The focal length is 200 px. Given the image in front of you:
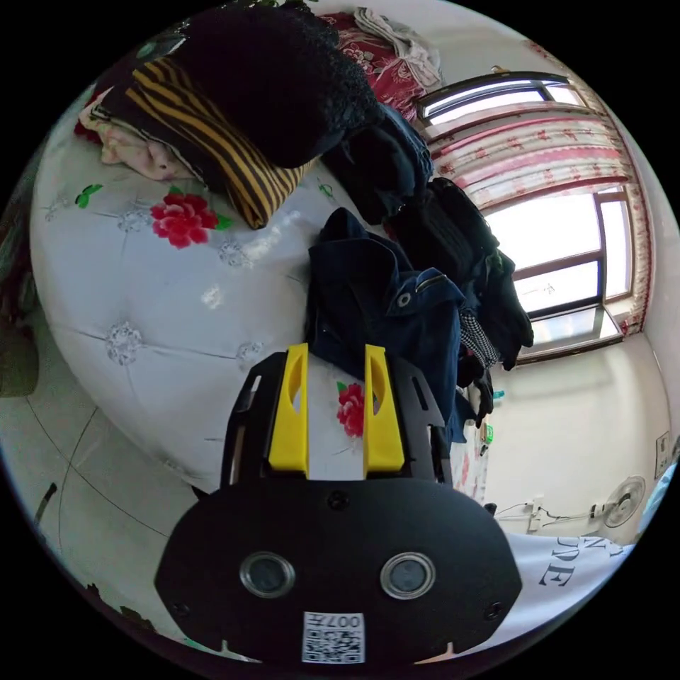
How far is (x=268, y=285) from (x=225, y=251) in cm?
8.8

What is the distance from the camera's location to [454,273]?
77.9 centimetres

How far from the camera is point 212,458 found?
0.622 ft

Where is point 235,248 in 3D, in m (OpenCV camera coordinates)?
(-0.168, -0.154, 0.263)

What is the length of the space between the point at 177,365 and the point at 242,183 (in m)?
0.262

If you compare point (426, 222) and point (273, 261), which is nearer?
point (273, 261)

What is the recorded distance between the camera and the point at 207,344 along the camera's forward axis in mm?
212

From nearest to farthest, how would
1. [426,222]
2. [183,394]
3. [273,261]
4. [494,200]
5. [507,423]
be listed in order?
1. [183,394]
2. [273,261]
3. [426,222]
4. [494,200]
5. [507,423]

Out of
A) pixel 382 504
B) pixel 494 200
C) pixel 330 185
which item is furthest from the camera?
pixel 494 200

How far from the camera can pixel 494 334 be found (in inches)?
29.13

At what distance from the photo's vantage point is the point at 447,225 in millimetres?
653

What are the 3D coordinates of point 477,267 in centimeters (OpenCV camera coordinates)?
(61.1, -35.9, 73.9)

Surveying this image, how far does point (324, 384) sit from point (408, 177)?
70.3 centimetres

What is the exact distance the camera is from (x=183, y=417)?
176 millimetres

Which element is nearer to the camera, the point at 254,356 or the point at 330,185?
the point at 254,356

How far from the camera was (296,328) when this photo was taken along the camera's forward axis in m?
0.317

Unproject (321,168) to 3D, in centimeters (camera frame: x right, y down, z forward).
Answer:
(-6.8, -57.4, 48.9)

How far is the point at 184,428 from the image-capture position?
6.83 inches

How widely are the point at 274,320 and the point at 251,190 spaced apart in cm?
20.7

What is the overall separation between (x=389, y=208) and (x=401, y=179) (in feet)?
0.589

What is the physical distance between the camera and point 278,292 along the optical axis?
0.305 m

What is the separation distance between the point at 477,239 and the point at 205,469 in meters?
1.084

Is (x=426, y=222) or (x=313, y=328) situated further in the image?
(x=426, y=222)
